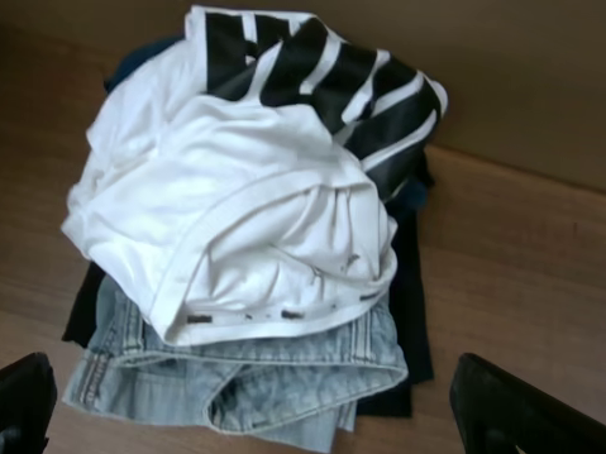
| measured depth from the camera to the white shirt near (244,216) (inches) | 8.9 |
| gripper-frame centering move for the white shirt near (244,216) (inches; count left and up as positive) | 0.2, -0.8 |
